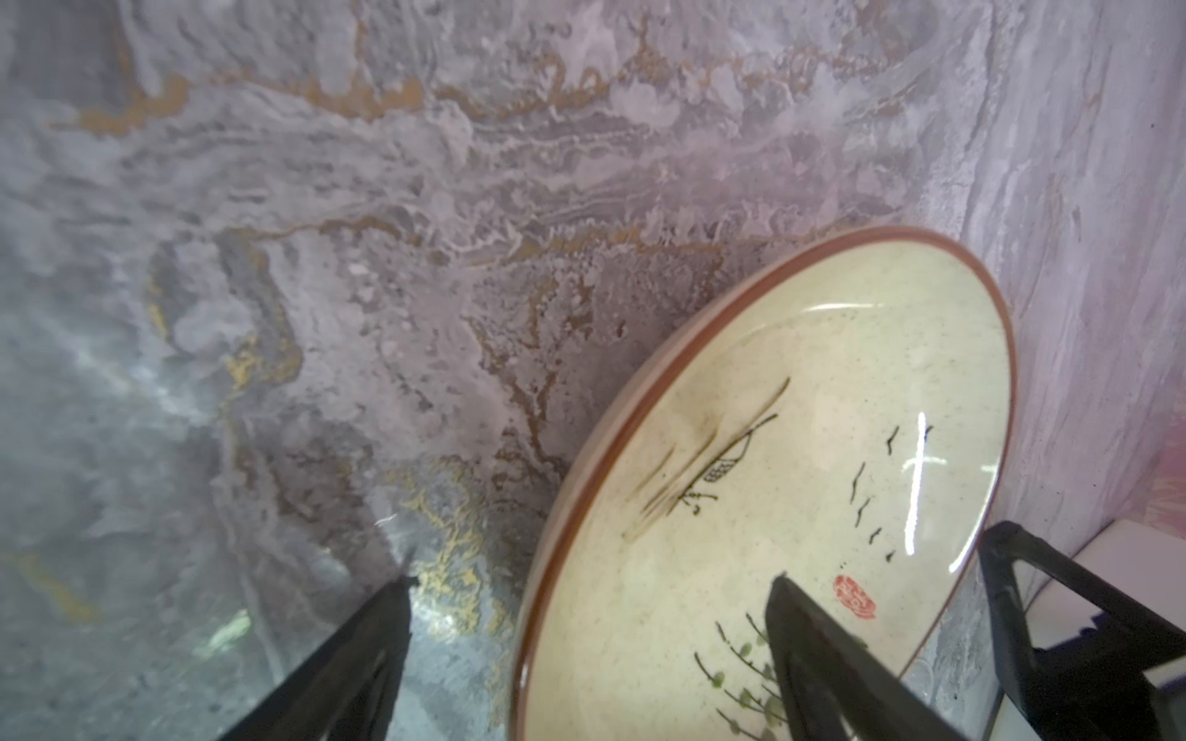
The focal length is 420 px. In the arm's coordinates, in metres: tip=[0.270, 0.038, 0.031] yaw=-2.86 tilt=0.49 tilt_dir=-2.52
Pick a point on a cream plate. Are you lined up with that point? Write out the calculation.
Cream plate: at (797, 446)
Going straight down, the gripper lands at: (573, 572)
Error right in the picture ≈ 0.080 m
Error up in the picture ≈ 0.012 m
Picture right, in the arm's axes = (cos(yaw), sin(yaw)) = (cos(-2.86), sin(-2.86)) = (-0.961, -0.278)
Picture up, in the arm's axes = (-sin(yaw), cos(yaw)) = (0.278, -0.961)
Move = error right * picture right + error up * picture up = 0.080 * (-0.961, -0.278) + 0.012 * (0.278, -0.961) = (-0.074, -0.034) m
New position = tip + move = (0.270, 0.038) + (-0.074, -0.034) = (0.196, 0.004) m
Length of the move = sqrt((-0.074)^2 + (-0.034)^2) = 0.081 m
Lined up (within 0.02 m)? 0.081 >= 0.02, so no
